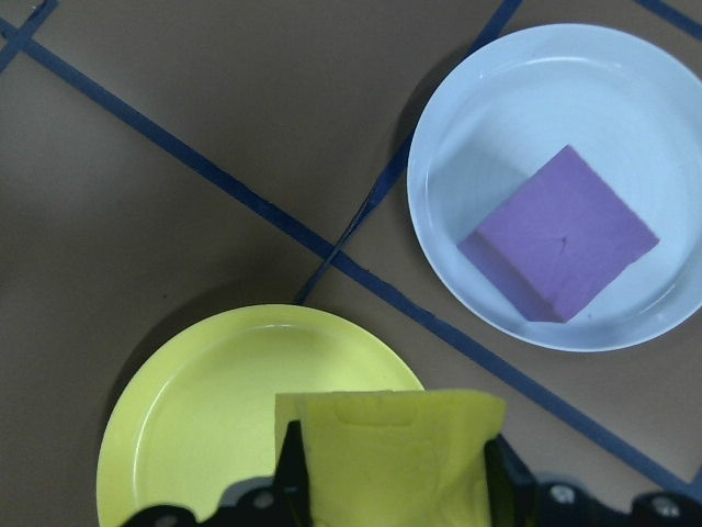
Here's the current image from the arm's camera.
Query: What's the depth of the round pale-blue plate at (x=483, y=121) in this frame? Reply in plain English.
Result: From the lens, the round pale-blue plate at (x=483, y=121) is about 29.8 centimeters away.
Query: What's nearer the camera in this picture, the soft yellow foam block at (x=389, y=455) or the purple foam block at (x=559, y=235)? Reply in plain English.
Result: Between the soft yellow foam block at (x=389, y=455) and the purple foam block at (x=559, y=235), the one closer to the camera is the soft yellow foam block.
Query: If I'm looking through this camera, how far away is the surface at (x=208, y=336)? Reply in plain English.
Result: Judging by eye, the surface at (x=208, y=336) is 27.9 centimeters from the camera.
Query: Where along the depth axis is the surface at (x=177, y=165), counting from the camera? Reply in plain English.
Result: The camera is separated from the surface at (x=177, y=165) by 30.6 centimeters.
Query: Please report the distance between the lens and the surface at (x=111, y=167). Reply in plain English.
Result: The distance between the lens and the surface at (x=111, y=167) is 30.7 centimeters.
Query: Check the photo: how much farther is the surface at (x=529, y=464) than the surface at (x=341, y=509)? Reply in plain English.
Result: The extra depth of the surface at (x=529, y=464) over the surface at (x=341, y=509) is 14.5 centimeters.
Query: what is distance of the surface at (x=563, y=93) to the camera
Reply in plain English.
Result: The z-distance from the camera to the surface at (x=563, y=93) is 29.9 centimeters.
